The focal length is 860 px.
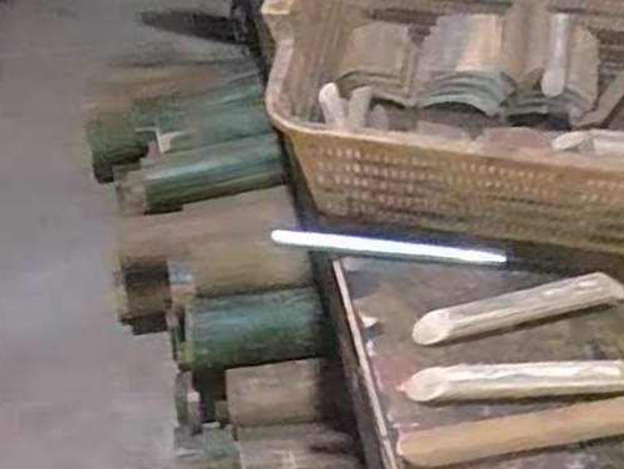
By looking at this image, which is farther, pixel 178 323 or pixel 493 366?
pixel 178 323

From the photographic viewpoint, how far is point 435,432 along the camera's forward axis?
53.1 centimetres

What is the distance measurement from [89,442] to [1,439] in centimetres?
12.1

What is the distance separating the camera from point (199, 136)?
1.298m

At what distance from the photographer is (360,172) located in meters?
0.604

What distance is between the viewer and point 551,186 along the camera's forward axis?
1.908 feet

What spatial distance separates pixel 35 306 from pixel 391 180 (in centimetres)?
81.7

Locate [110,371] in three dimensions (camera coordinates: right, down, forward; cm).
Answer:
(-29.0, 19.6, 121.9)

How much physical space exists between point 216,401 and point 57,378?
246 millimetres

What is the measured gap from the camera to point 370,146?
57.3 centimetres

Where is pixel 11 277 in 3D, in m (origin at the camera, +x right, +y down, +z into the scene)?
(-0.454, 0.065, 1.280)

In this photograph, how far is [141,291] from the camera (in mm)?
1240

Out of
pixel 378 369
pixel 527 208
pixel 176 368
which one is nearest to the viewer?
pixel 378 369

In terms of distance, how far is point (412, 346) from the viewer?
56.5 cm

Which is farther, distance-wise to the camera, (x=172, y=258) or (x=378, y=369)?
(x=172, y=258)

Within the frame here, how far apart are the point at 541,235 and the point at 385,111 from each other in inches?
6.74

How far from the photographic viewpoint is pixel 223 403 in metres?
1.148

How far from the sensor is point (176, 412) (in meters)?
1.212

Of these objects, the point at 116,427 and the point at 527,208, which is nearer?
the point at 527,208

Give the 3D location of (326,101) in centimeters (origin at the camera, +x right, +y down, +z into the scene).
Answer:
(1.2, -10.8, 70.0)

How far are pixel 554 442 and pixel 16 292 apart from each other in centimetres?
95.0

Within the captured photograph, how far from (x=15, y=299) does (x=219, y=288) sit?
0.327 metres

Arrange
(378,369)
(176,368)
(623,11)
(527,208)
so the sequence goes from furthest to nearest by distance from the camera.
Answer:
(176,368) > (623,11) > (527,208) > (378,369)
